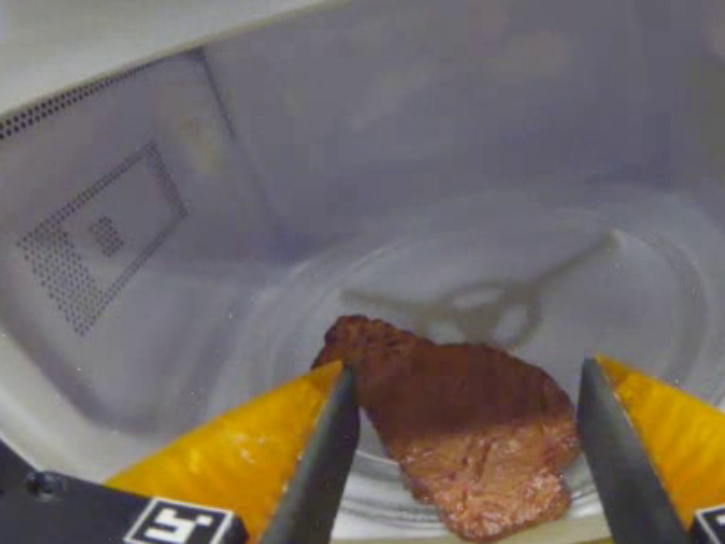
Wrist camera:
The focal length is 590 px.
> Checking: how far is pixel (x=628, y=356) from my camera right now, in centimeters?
23.6 centimeters from the camera.
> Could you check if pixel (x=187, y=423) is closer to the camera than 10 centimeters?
No.
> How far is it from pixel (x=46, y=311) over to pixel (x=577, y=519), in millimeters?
About 202 millimeters.
